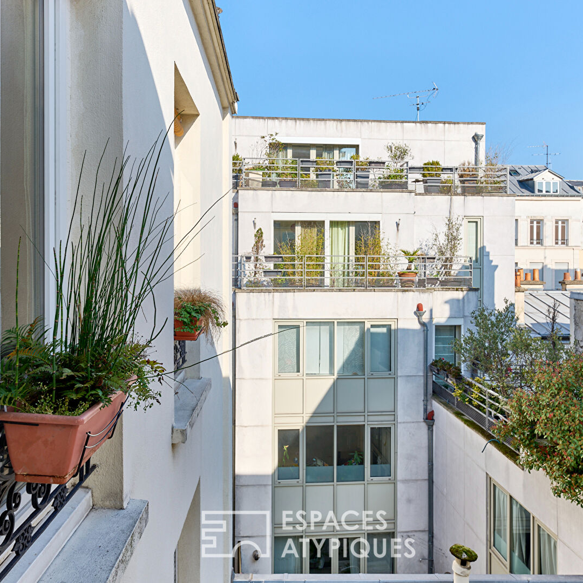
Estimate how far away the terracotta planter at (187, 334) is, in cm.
311.1
